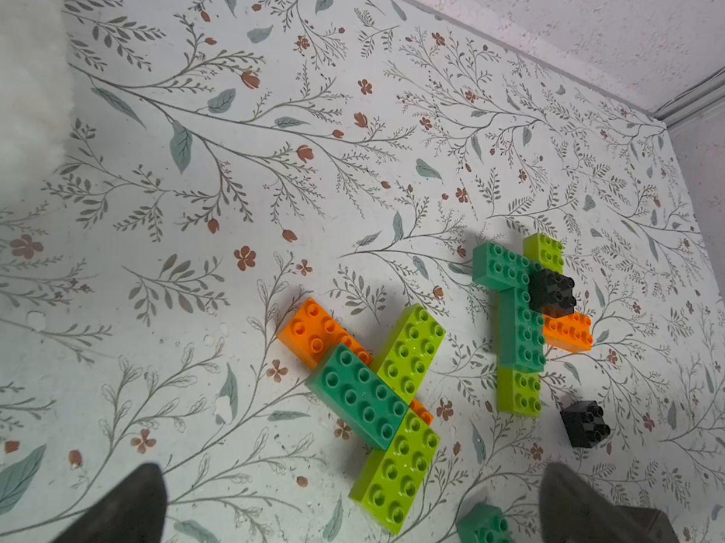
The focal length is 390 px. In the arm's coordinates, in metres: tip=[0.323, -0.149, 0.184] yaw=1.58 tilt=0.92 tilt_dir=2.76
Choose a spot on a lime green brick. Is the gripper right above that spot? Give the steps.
Lime green brick: at (394, 472)
Going straight down, the gripper lands at: (231, 443)
Offset right in the picture: about 0.098 m
Offset up in the picture: about -0.018 m
Picture right, in the arm's axes = (cos(yaw), sin(yaw)) = (cos(1.58), sin(1.58)) = (-0.009, 1.000)
Picture up, in the arm's axes = (-sin(yaw), cos(yaw)) = (-1.000, -0.009)
Move = offset right * picture right + offset up * picture up = 0.098 * (-0.009, 1.000) + (-0.018) * (-1.000, -0.009) = (0.017, 0.098) m
Goal = tip + move = (0.323, -0.149) + (0.017, 0.098) = (0.340, -0.051) m
Distance to move = sqrt(0.017^2 + 0.098^2) = 0.099 m
Lined up (within 0.02 m)? 0.099 >= 0.02, so no
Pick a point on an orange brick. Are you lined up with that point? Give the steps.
Orange brick: at (312, 333)
Going straight down, the gripper lands at: (231, 443)
Offset right in the picture: about 0.045 m
Offset up in the picture: about 0.066 m
Picture right, in the arm's axes = (cos(yaw), sin(yaw)) = (cos(1.58), sin(1.58)) = (-0.009, 1.000)
Picture up, in the arm's axes = (-sin(yaw), cos(yaw)) = (-1.000, -0.009)
Move = offset right * picture right + offset up * picture up = 0.045 * (-0.009, 1.000) + 0.066 * (-1.000, -0.009) = (-0.066, 0.044) m
Goal = tip + move = (0.323, -0.149) + (-0.066, 0.044) = (0.257, -0.105) m
Distance to move = sqrt((-0.066)^2 + 0.044^2) = 0.079 m
Lined up (within 0.02 m)? 0.079 >= 0.02, so no
